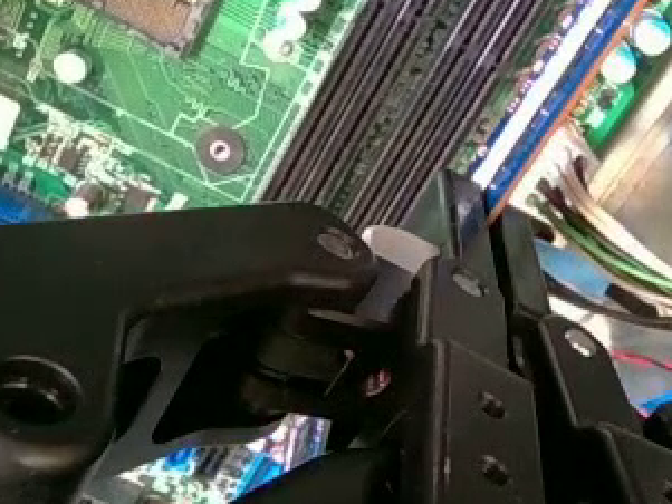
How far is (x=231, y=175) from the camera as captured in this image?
222 millimetres

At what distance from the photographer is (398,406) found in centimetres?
10.0

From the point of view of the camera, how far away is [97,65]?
21.2cm

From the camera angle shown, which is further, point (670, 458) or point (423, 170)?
point (423, 170)

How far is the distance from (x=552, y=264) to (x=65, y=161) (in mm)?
121

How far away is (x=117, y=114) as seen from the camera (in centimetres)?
21.7

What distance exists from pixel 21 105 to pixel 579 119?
133 millimetres

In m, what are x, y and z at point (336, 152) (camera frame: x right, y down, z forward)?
(0.000, -0.024, 0.212)

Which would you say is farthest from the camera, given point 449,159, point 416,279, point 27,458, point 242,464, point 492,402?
point 242,464

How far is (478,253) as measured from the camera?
5.33 inches

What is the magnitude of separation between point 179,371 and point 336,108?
12.1 cm

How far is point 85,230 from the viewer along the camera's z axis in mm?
91

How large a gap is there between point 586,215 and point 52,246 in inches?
4.94

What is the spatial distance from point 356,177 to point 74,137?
0.223ft

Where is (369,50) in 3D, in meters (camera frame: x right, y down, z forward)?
(0.008, -0.046, 0.201)

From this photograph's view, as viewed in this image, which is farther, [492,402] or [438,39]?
[438,39]

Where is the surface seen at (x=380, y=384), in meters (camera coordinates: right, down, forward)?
(0.006, 0.016, 0.109)

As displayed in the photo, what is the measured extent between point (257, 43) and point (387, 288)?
0.105 meters

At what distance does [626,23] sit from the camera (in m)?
0.192

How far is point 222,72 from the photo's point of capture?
0.689ft

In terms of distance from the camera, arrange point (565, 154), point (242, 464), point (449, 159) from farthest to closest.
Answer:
point (242, 464)
point (449, 159)
point (565, 154)

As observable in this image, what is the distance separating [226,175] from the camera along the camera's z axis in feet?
0.727
